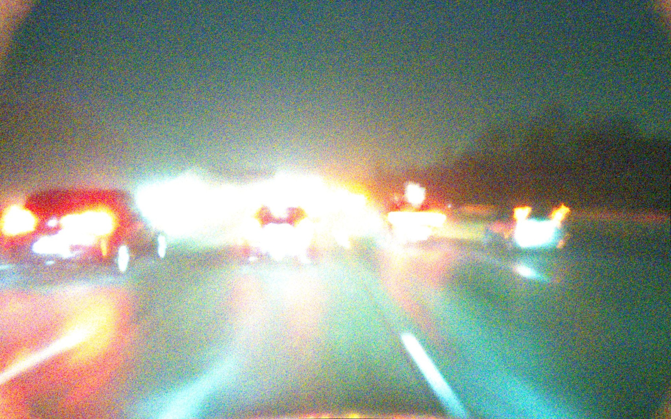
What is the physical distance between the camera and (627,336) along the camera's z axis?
6.33m

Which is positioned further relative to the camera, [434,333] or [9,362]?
[434,333]

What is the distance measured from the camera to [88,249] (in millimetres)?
8695

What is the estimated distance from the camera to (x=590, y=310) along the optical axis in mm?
7916

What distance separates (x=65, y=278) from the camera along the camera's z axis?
849 cm

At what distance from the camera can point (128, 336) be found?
608 cm

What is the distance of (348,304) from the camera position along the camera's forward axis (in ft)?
26.1

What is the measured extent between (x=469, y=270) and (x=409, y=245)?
202 inches

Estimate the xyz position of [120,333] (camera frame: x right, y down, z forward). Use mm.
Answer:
(-2430, 1340, 6206)

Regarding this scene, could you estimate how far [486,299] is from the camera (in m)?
8.57

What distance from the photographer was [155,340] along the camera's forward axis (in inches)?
232

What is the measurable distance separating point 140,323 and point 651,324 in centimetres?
622

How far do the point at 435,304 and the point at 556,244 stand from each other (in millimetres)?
9323

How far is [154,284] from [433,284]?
4753mm

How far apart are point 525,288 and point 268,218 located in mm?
5036

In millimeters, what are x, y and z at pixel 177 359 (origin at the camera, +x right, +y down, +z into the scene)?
(-1526, 1362, 5268)

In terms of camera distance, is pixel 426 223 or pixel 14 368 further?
pixel 426 223

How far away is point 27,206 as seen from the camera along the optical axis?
8368mm

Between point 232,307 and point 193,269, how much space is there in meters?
4.05

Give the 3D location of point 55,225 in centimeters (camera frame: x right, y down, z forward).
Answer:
(-429, 27, 850)

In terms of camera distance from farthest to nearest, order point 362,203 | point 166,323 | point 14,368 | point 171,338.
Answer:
point 362,203 > point 166,323 > point 171,338 > point 14,368

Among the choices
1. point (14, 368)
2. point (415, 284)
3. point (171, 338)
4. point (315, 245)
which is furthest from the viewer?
point (315, 245)

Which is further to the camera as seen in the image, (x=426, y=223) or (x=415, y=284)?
(x=426, y=223)
